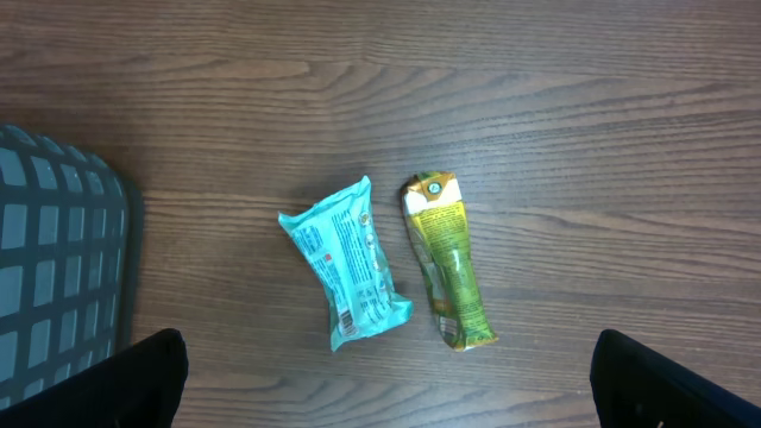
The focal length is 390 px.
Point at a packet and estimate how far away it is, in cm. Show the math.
Location: (331, 232)
Opposite edges: (323, 200), (379, 333)
Apparent span = √((379 − 323)² + (333 − 200)²) = 144 px
Real span ≈ 11.9 cm
Distance from the camera = focal length × real span ÷ apparent span = 390 × 11.9 ÷ 144 = 32.2 cm
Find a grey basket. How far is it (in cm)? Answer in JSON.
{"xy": [64, 197], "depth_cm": 23.6}
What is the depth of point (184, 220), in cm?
34.7
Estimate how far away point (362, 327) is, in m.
0.317
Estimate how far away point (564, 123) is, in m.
0.342
